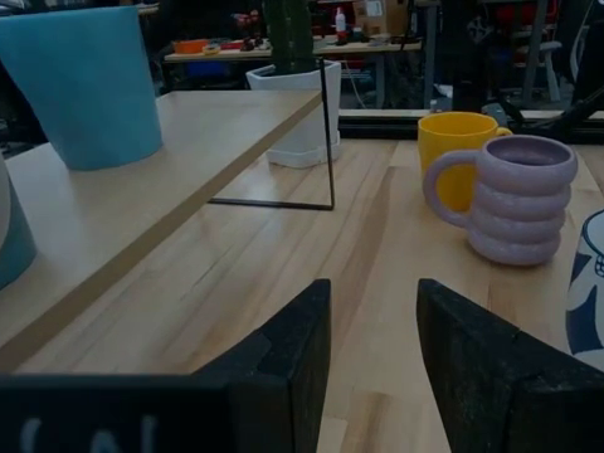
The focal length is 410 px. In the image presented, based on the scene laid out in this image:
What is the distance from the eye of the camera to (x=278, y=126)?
350 millimetres

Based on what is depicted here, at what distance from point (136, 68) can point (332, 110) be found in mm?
377

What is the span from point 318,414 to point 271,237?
1.284 ft

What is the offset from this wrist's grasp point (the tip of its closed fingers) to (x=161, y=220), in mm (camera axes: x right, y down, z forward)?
(-96, -23, 119)

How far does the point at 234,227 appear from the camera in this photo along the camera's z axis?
0.504 m

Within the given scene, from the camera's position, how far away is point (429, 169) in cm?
39.5

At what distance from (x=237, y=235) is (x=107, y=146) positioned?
0.692 ft

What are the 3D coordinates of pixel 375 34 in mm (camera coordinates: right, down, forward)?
(528, -1371, 2874)

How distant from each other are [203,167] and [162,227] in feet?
0.228

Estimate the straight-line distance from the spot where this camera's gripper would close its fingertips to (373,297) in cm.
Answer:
26.4

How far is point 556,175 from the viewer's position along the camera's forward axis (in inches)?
12.39

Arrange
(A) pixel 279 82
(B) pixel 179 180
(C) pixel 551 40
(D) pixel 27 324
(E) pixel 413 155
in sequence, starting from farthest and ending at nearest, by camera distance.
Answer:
(C) pixel 551 40, (E) pixel 413 155, (A) pixel 279 82, (B) pixel 179 180, (D) pixel 27 324

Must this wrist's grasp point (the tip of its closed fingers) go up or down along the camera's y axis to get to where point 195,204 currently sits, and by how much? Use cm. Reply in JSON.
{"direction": "up", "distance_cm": 3.3}

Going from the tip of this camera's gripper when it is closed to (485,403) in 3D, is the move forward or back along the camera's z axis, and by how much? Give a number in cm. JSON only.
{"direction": "back", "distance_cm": 4.2}

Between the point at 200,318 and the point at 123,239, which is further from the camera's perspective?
the point at 200,318

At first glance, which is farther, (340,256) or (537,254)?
(340,256)

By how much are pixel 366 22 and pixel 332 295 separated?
9.661 ft

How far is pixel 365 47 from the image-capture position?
107.24 inches

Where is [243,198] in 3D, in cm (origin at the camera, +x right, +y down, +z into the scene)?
(-7.9, -3.9, 57.1)

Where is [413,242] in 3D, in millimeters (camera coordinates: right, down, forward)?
(120, 17, 430)

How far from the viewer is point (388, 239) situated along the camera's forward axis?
439mm

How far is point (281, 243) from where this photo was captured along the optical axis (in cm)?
46.1

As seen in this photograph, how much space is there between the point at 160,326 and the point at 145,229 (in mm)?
180

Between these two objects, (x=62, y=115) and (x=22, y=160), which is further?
(x=22, y=160)

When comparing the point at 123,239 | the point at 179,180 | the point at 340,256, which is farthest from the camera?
the point at 340,256

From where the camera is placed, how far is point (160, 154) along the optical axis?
12.51 inches

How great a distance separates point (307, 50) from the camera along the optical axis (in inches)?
23.70
